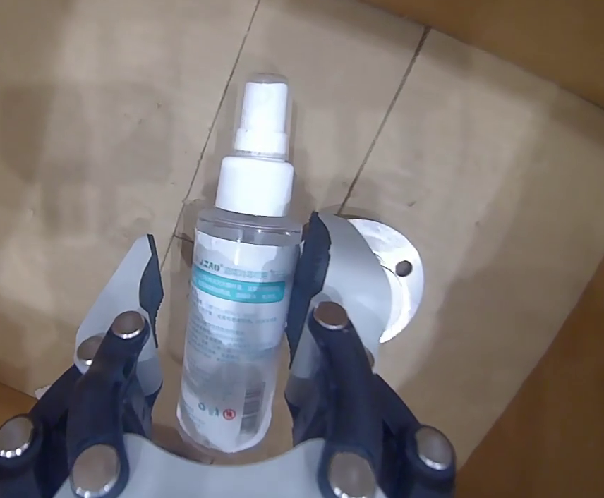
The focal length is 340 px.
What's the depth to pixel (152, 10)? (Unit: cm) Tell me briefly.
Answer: Pixel (152, 10) lies at roughly 11.9 centimetres from the camera.
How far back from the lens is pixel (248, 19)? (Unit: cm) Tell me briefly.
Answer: The depth of pixel (248, 19) is 12.4 centimetres.
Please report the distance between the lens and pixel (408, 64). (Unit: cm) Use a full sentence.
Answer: As far as I can tell, pixel (408, 64) is 13.5 centimetres from the camera.
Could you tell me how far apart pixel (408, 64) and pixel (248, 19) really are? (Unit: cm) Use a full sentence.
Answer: The segment joining pixel (408, 64) and pixel (248, 19) has a length of 6.4 centimetres.
